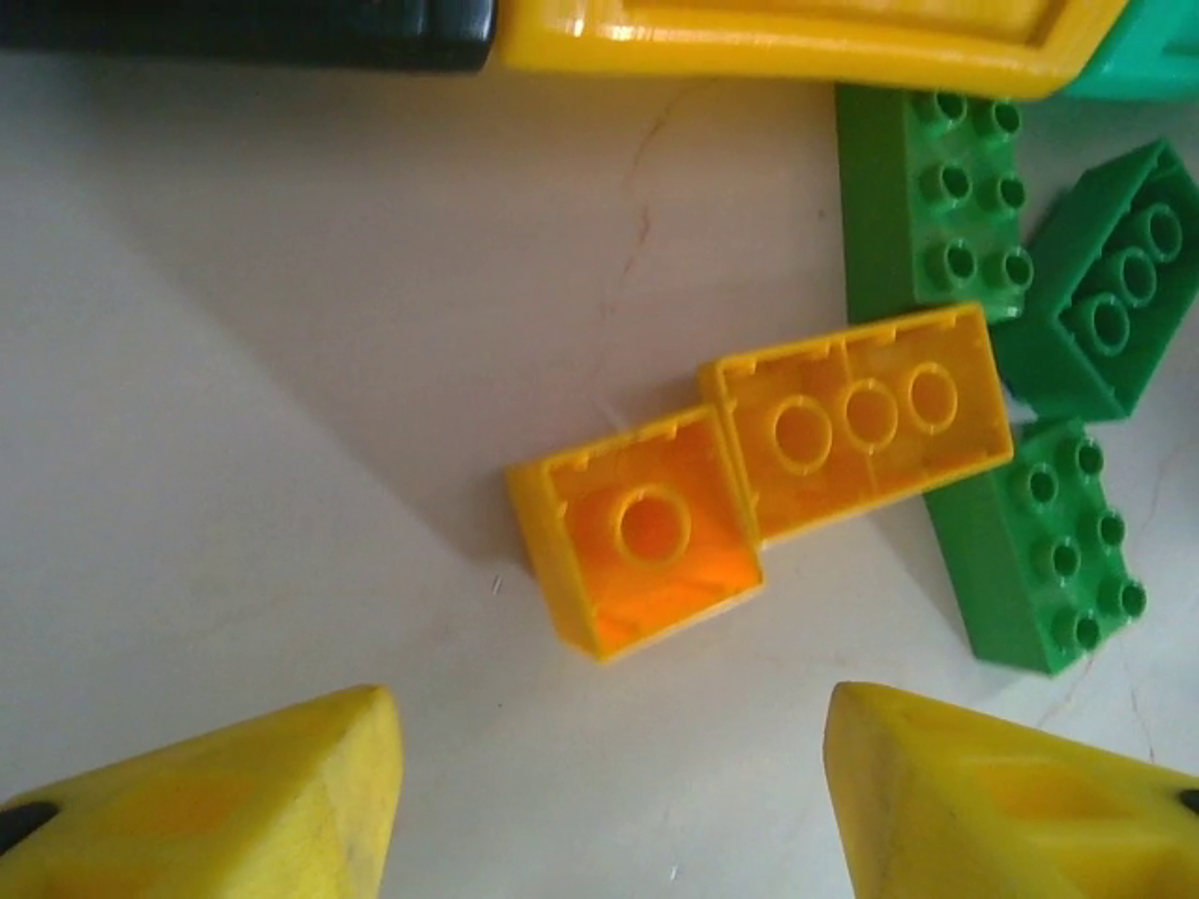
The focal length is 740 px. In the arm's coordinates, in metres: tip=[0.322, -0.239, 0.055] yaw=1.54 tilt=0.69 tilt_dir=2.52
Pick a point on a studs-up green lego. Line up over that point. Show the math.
Studs-up green lego: pixel (1031, 534)
Where the gripper would land: (524, 673)
Offset right in the image ≈ 0.101 m
Offset up in the image ≈ 0.022 m
Image right, in the arm's axes = (cos(yaw), sin(yaw)) = (cos(1.54), sin(1.54)) = (0.031, 1.000)
Image up, in the arm's axes = (-sin(yaw), cos(yaw)) = (-1.000, 0.031)
Move = offset right · image right + offset up · image up = 0.101 · (0.031, 1.000) + 0.022 · (-1.000, 0.031) = (-0.019, 0.102) m
Target = tip + move = (0.322, -0.239) + (-0.019, 0.102) = (0.303, -0.137) m
Distance to move = √((-0.019)² + 0.102²) = 0.104 m
Lined up to begin with (within 0.02 m)? 0.104 ≥ 0.02, so no
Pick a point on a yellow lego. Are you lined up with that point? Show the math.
Yellow lego: pixel (634, 519)
Where the gripper would land: (524, 673)
Offset right in the image ≈ 0.011 m
Offset up in the image ≈ 0.026 m
Image right, in the arm's axes = (cos(yaw), sin(yaw)) = (cos(1.54), sin(1.54)) = (0.031, 1.000)
Image up, in the arm's axes = (-sin(yaw), cos(yaw)) = (-1.000, 0.031)
Move = offset right · image right + offset up · image up = 0.011 · (0.031, 1.000) + 0.026 · (-1.000, 0.031) = (-0.026, 0.012) m
Target = tip + move = (0.322, -0.239) + (-0.026, 0.012) = (0.296, -0.227) m
Distance to move = √((-0.026)² + 0.012²) = 0.029 m
Lined up (within 0.02 m)? 0.029 ≥ 0.02, so no
